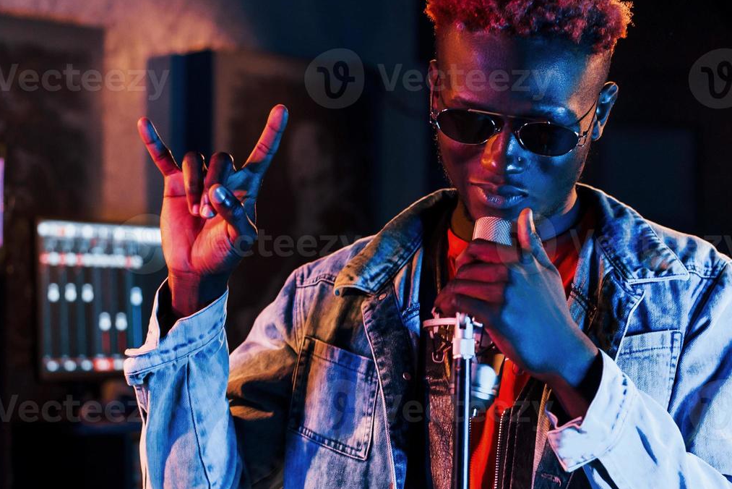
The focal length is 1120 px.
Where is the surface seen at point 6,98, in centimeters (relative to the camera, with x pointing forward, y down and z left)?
(423, -54, 135)

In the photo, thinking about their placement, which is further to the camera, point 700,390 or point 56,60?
point 56,60

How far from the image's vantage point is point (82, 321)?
427 centimetres

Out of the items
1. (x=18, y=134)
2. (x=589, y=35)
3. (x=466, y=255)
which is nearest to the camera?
(x=466, y=255)

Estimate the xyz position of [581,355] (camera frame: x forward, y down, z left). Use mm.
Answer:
(1289, 128, -249)

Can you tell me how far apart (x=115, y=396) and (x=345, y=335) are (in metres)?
2.75

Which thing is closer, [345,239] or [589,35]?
[589,35]

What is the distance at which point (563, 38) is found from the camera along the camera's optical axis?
153 centimetres

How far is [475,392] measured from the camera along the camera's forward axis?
1.24 meters

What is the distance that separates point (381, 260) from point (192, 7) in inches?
135

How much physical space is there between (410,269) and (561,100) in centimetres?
36

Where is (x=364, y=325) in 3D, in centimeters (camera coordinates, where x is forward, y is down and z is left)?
(165, 12, 0)

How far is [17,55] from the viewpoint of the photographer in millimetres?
4259

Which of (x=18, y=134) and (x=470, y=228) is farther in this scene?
(x=18, y=134)

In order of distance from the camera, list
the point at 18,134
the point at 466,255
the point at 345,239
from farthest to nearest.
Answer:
the point at 345,239, the point at 18,134, the point at 466,255

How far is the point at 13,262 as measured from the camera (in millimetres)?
4204

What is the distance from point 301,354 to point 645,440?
571 mm

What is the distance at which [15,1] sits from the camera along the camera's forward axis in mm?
4283

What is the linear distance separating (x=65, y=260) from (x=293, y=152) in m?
1.22

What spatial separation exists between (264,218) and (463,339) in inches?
147

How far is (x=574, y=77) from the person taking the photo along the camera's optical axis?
1.54m

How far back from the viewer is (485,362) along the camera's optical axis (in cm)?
152

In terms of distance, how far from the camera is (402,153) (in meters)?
5.66
